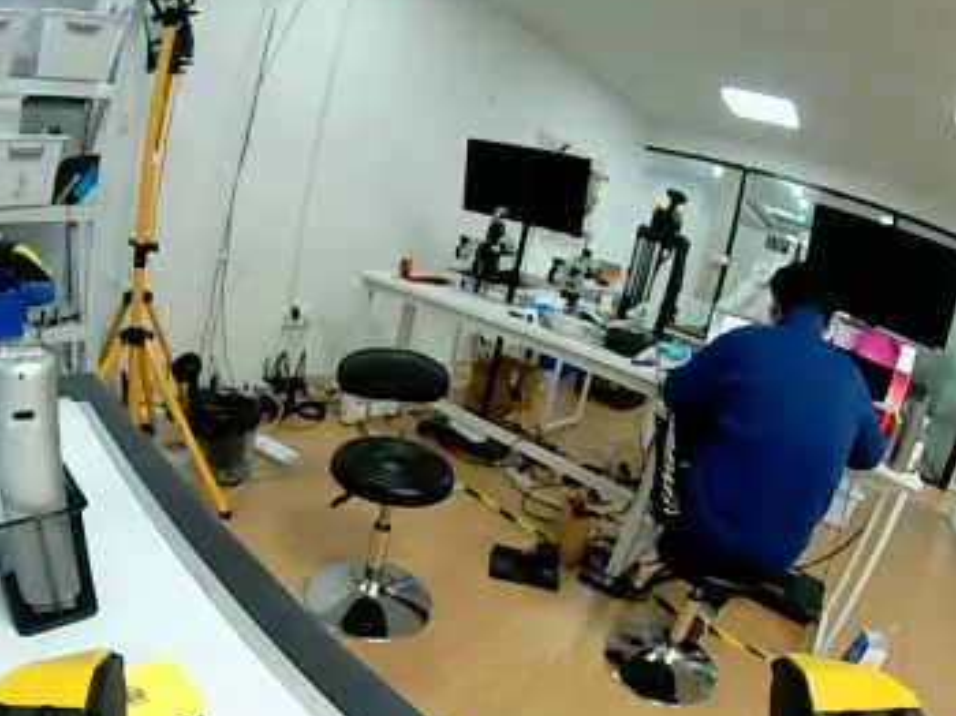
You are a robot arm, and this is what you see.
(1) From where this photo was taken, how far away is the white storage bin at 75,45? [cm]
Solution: 134.6
